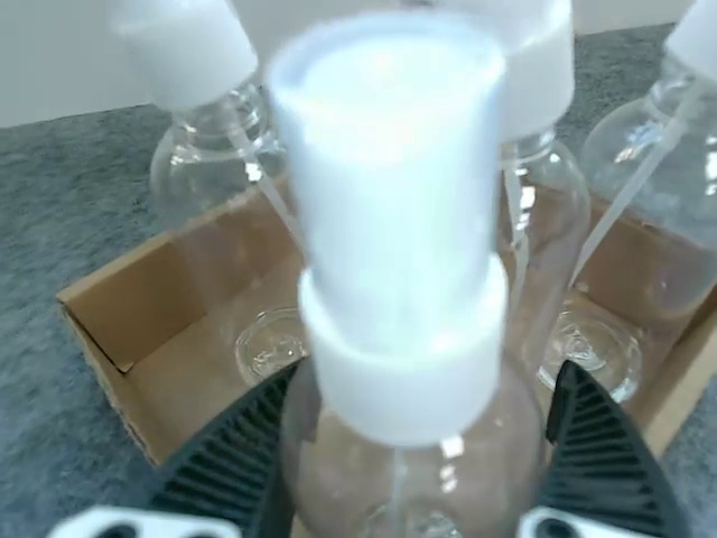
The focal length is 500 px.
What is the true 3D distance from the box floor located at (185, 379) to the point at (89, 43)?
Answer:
about 21.1 centimetres
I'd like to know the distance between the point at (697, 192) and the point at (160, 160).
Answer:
about 11.8 centimetres
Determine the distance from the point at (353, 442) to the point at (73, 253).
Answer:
about 19.9 centimetres
